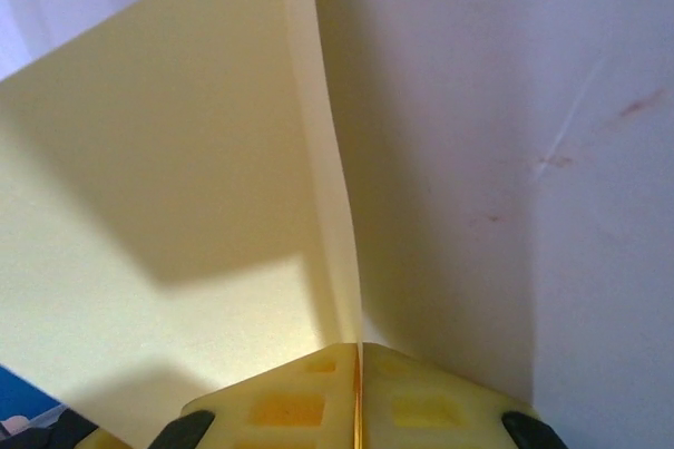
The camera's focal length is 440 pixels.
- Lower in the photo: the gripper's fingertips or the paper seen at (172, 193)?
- The gripper's fingertips
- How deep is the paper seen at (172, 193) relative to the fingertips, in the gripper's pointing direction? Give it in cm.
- 2.3 cm
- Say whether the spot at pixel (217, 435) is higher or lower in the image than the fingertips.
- Lower
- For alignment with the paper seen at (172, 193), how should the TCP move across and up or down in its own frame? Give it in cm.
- Left 4.4 cm, then up 2.9 cm
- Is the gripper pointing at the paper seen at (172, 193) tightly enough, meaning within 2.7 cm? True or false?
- False
